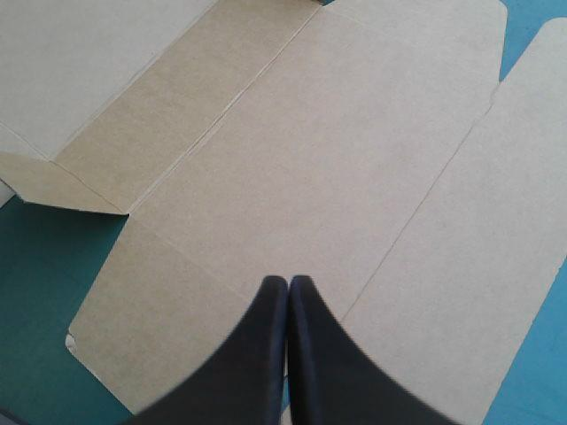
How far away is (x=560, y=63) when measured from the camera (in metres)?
0.383

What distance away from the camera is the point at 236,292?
0.311 metres

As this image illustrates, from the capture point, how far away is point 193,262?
325 millimetres

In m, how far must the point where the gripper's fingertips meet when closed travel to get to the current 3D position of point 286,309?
0.024

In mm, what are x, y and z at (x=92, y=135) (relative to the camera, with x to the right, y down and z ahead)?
(-167, -50, 387)

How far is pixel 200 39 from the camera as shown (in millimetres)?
434

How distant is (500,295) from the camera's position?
11.69 inches

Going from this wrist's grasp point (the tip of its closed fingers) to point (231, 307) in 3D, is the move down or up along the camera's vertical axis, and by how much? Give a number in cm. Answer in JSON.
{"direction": "down", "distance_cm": 4.9}

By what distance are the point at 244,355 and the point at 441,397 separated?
238 mm

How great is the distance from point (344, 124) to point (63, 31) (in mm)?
308

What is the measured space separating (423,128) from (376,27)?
0.123 m

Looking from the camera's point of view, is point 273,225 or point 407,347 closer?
point 407,347

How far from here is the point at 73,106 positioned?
0.405 metres

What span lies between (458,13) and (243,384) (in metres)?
0.440

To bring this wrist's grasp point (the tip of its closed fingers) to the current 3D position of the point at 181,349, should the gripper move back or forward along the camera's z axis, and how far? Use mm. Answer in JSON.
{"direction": "forward", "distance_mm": 174}

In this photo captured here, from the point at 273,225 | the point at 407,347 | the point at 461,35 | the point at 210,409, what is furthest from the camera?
the point at 461,35

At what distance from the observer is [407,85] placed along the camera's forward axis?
38.6 cm

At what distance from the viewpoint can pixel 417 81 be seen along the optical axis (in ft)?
1.271

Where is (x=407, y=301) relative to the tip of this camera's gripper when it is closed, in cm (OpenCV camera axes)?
(8.4, 4.3, 17.7)

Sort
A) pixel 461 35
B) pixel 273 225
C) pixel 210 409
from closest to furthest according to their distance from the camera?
pixel 210 409
pixel 273 225
pixel 461 35

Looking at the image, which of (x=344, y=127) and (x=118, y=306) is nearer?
(x=118, y=306)

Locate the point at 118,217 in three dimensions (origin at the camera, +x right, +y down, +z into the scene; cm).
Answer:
(-13.0, 2.0, 34.7)

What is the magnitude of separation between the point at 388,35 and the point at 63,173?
315 millimetres

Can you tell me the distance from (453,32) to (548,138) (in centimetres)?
13.3

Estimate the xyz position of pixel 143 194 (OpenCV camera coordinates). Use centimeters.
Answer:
(-11.3, 0.2, 35.5)

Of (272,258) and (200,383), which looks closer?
(200,383)

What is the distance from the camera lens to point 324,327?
0.091 meters
